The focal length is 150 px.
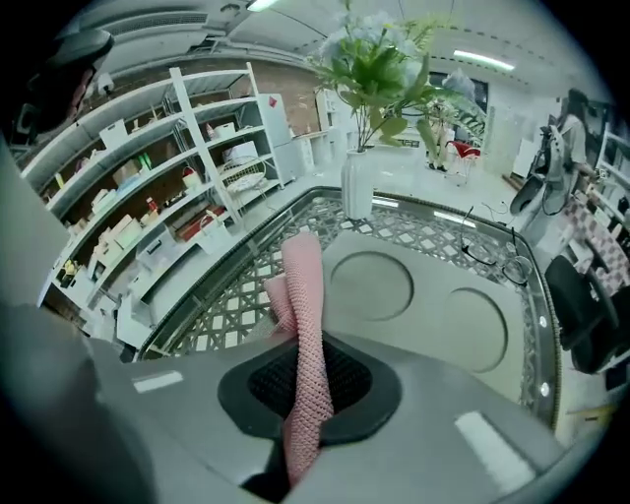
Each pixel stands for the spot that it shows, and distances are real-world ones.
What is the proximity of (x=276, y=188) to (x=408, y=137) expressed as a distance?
2192 millimetres

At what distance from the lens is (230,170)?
164.9 centimetres

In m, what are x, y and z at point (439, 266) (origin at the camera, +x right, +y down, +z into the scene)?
(0.132, 0.012, 0.132)

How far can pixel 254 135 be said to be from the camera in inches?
72.13

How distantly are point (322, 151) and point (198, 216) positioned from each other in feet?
9.837

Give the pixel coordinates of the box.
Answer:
[426, 296]

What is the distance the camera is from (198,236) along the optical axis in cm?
145.1

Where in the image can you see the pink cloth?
[300, 282]

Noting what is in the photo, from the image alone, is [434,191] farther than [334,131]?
No

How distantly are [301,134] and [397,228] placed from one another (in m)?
4.055

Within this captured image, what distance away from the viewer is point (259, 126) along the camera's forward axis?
159.8 cm

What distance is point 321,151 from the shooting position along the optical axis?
10.187 feet

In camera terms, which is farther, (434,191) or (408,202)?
(434,191)

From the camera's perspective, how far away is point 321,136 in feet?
9.450

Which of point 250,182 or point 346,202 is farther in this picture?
point 250,182

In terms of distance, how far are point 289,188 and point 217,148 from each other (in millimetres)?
1305

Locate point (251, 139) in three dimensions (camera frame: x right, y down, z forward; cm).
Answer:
(-101.2, -182.9, 189.9)

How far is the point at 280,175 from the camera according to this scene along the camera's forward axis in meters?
2.244

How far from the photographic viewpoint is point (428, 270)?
133 millimetres
